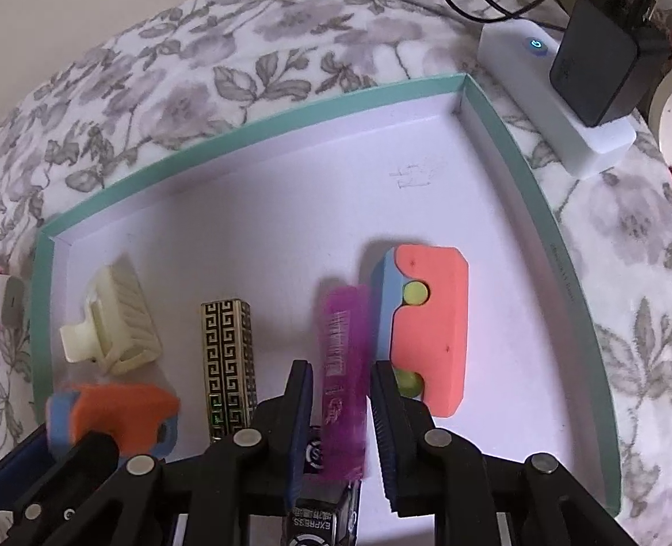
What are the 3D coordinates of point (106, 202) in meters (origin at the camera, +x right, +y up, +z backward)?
(-0.144, 0.045, -0.186)

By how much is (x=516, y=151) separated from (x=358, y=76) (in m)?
0.117

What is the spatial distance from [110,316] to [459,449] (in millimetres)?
162

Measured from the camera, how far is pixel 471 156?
0.177 metres

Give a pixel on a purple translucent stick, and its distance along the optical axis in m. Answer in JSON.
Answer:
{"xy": [342, 367], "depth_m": 0.126}

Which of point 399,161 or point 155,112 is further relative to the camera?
point 155,112

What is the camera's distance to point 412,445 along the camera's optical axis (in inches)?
3.05

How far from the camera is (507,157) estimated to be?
0.154 m

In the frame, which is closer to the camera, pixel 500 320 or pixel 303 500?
pixel 303 500

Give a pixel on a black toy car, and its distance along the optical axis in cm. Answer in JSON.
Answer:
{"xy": [322, 533], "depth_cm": 11.1}

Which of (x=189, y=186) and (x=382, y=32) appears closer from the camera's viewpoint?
(x=189, y=186)

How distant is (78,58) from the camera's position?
0.313 meters

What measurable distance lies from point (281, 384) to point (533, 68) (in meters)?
0.223

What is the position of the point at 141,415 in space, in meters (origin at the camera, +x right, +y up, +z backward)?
(-0.087, -0.063, -0.133)

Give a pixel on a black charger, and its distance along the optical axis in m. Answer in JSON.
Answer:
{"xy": [593, 63], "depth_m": 0.113}

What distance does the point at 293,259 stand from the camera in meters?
0.175

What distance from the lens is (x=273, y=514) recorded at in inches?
2.54

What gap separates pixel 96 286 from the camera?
156 millimetres

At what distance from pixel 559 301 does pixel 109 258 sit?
0.256 m

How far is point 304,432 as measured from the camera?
90 millimetres
